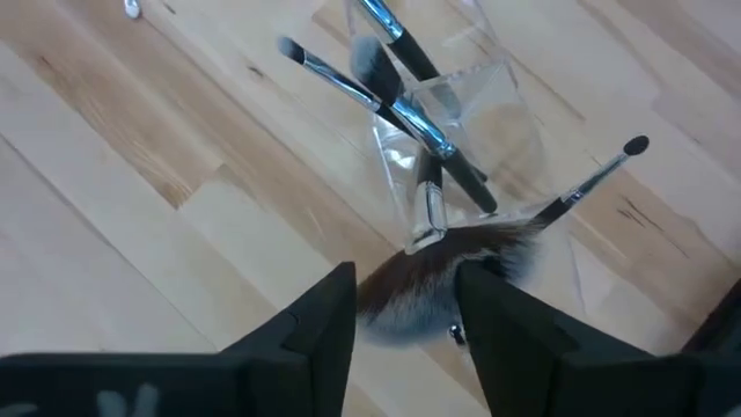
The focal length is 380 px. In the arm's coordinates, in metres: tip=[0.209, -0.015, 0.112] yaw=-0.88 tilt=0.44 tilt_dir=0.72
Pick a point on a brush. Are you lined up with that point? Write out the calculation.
Brush: pixel (372, 67)
Spot straight below the gripper: (391, 256)
Error right in the image ≈ -0.011 m
Error up in the image ≈ 0.073 m
Image right, in the arm's axes = (cos(yaw), sin(yaw)) = (cos(-0.88), sin(-0.88)) = (0.637, -0.771)
Image up, in the arm's axes = (-sin(yaw), cos(yaw)) = (0.771, 0.637)
Move = error right * image right + error up * image up = -0.011 * (0.637, -0.771) + 0.073 * (0.771, 0.637) = (0.049, 0.055) m
Target = tip + move = (0.209, -0.015) + (0.049, 0.055) = (0.258, 0.040) m
Length of the move = sqrt(0.049^2 + 0.055^2) = 0.074 m
Lined up (within 0.02 m)? 0.074 >= 0.02, so no
